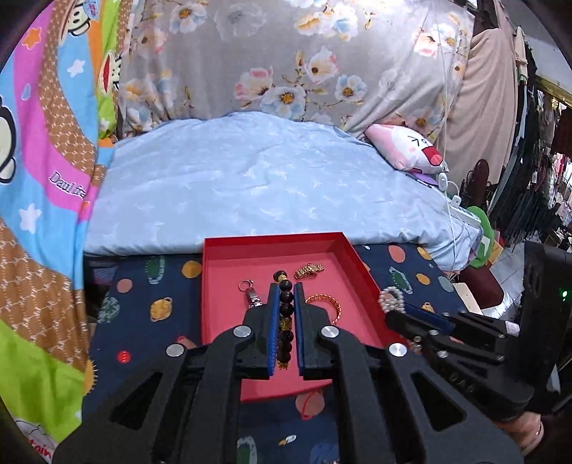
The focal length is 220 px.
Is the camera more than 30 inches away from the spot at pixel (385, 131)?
Yes.
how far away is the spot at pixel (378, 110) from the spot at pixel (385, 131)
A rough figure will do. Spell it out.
Five inches.
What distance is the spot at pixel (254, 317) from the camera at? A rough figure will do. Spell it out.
Four inches.
